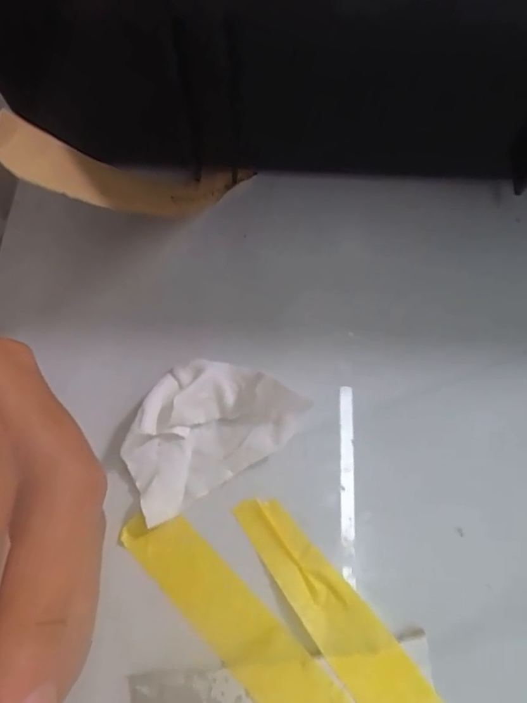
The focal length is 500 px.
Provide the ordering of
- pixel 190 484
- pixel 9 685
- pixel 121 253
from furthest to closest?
pixel 121 253, pixel 190 484, pixel 9 685

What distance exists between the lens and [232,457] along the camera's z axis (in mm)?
170

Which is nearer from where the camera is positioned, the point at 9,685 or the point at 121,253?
the point at 9,685

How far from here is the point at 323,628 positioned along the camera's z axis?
152mm

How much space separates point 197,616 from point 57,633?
71 millimetres

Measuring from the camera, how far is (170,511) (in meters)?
0.163

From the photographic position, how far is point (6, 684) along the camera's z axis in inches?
3.38

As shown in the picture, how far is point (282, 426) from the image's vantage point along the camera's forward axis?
170mm

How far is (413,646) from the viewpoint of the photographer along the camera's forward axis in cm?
15.0

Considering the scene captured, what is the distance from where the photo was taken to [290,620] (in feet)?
0.504

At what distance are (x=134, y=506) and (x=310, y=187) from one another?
0.463ft

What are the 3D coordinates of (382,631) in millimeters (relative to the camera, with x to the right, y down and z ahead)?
(36, 85, 151)

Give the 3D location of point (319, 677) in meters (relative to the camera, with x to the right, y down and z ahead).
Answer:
(0.016, 0.096, 0.147)

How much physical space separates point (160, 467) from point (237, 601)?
0.161ft

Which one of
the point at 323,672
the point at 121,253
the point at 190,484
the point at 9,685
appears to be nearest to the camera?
the point at 9,685

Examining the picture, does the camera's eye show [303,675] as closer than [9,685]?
No

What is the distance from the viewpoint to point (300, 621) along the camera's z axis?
15.3 centimetres

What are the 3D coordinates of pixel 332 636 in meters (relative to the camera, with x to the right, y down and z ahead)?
(0.021, 0.086, 0.151)

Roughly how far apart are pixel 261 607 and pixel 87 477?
8.1cm

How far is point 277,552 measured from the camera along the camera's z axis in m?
0.161

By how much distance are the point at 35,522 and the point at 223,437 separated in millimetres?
82

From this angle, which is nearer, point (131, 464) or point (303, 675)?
point (303, 675)
